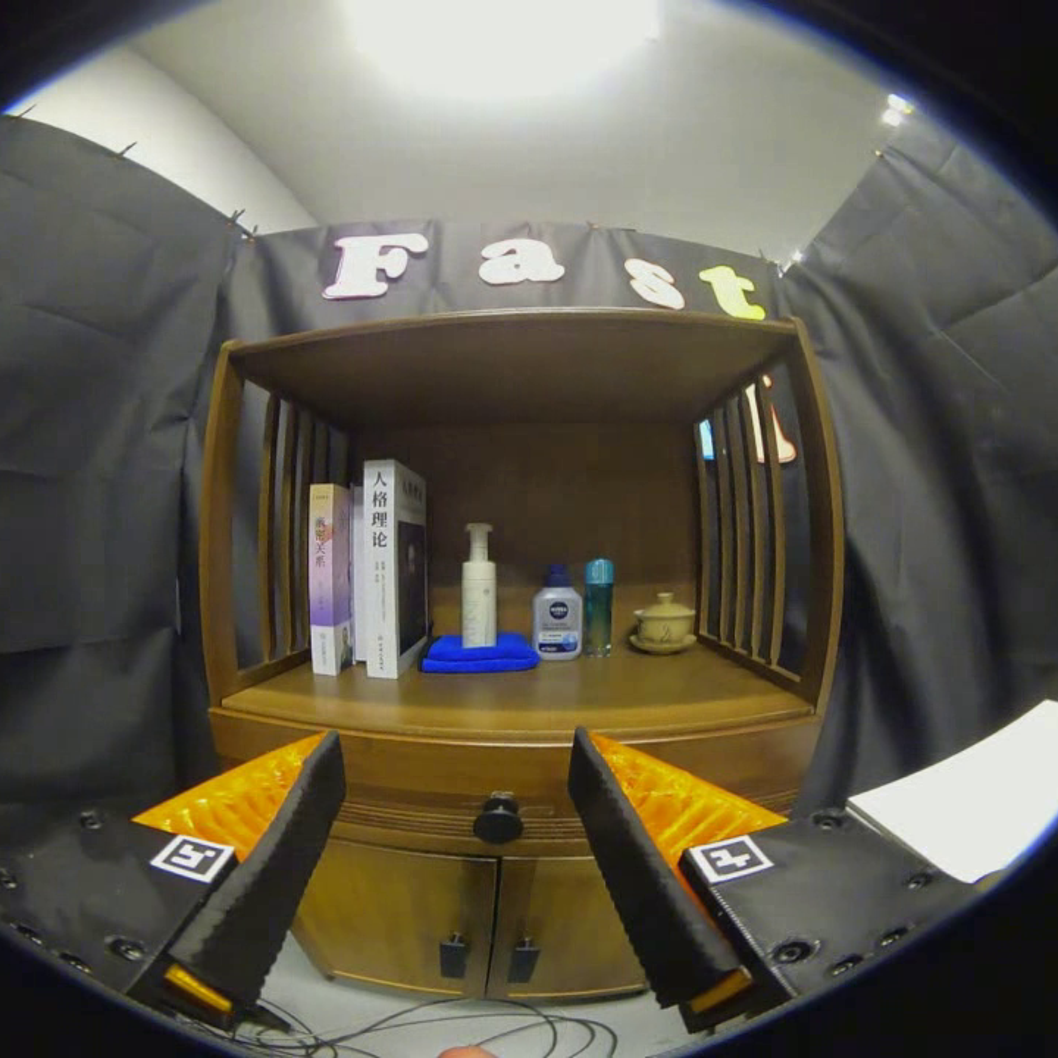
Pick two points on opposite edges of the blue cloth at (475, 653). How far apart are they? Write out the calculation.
True size ≈ 12.8 cm
Opposite edges: (423, 656), (534, 650)
Apparent size = √((534 - 423)² + (656 - 650)²) = 111 px
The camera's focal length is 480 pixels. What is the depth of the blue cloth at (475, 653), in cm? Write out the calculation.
Depth = focal length · true size / apparent size = 480 · 12.8 / 111 = 55.4 cm
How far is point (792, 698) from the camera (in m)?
0.346
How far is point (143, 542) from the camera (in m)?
0.802
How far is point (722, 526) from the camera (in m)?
0.556
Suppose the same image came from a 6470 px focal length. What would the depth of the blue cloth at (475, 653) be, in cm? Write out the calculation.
Depth = focal length · true size / apparent size = 6470 · 12.8 / 111 = 746.1 cm
